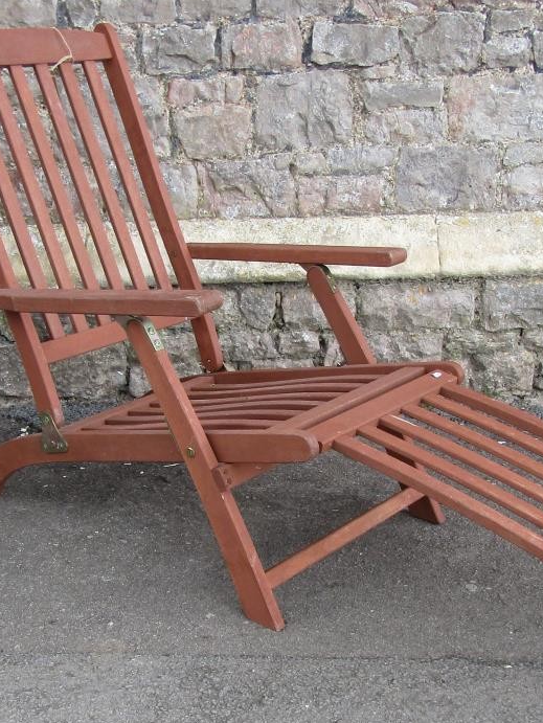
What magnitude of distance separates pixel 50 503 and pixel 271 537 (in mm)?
701

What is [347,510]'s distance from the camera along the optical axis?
11.2ft

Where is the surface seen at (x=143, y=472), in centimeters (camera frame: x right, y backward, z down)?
(-40, -372, 35)

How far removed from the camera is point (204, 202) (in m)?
4.05

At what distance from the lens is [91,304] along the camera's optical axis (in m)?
2.82

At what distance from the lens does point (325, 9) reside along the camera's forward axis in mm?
3899

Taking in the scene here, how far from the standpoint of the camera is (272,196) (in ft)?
13.2

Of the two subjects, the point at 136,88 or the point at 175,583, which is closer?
the point at 175,583

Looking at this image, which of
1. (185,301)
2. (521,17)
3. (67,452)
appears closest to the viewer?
(185,301)

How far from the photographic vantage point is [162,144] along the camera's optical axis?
158 inches

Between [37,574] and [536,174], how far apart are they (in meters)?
2.12

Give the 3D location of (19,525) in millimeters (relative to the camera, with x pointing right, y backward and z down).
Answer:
(-715, -3336, 466)

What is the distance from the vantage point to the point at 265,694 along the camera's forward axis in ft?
8.18

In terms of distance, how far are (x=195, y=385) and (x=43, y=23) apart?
4.47 ft

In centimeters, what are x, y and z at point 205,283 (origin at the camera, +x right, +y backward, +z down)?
(-22, -398, -26)

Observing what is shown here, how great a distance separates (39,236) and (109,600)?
160cm

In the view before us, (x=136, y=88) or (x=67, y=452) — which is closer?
(x=67, y=452)

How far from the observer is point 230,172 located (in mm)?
4014

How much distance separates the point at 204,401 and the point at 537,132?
1.58 metres

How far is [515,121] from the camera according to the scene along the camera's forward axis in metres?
3.97

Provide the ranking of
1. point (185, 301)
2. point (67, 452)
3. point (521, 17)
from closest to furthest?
point (185, 301)
point (67, 452)
point (521, 17)

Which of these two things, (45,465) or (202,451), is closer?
(202,451)

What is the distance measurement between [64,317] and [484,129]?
153cm
